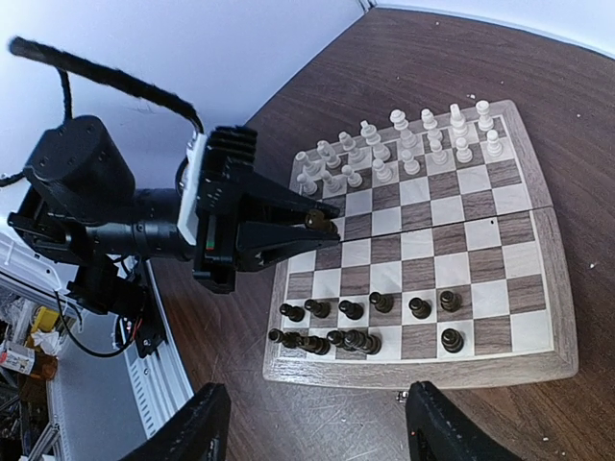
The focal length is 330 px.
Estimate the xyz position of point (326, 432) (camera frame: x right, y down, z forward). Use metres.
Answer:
(0.013, 0.196, 0.270)

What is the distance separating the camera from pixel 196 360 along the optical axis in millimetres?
393

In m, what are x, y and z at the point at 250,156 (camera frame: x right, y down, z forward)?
(-0.031, -0.036, 0.158)

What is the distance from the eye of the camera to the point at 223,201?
0.17m

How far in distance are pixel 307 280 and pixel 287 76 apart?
0.50m

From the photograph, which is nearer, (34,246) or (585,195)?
(34,246)

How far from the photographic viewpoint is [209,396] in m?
0.08

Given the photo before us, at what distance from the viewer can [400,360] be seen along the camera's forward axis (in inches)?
9.79

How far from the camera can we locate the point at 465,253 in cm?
26.0

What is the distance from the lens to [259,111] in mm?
596

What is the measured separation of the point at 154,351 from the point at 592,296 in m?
0.56

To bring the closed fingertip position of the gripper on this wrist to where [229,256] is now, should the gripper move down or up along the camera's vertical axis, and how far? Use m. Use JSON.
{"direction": "up", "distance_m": 0.036}

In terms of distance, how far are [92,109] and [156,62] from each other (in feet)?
0.48

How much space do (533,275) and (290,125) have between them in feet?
1.40

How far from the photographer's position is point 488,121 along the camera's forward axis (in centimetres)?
29.1

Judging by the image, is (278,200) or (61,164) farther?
(278,200)

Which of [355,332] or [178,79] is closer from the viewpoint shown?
[355,332]

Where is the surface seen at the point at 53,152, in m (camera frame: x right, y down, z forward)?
(-0.167, -0.049, 0.160)

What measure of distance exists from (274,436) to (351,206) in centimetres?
26.0

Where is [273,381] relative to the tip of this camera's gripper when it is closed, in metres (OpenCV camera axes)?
(-0.044, 0.112, 0.232)

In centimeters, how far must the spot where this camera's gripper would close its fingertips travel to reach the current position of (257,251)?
14.2

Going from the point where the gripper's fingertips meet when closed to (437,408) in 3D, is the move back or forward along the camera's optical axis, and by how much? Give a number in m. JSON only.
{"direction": "back", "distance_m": 0.019}

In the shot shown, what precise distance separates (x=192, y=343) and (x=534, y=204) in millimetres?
438

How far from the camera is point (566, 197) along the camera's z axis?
0.25 metres

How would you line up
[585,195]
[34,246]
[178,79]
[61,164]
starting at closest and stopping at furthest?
[61,164] < [34,246] < [585,195] < [178,79]

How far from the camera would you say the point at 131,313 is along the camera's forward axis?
47.1 centimetres

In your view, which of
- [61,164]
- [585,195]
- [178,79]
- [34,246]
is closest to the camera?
[61,164]
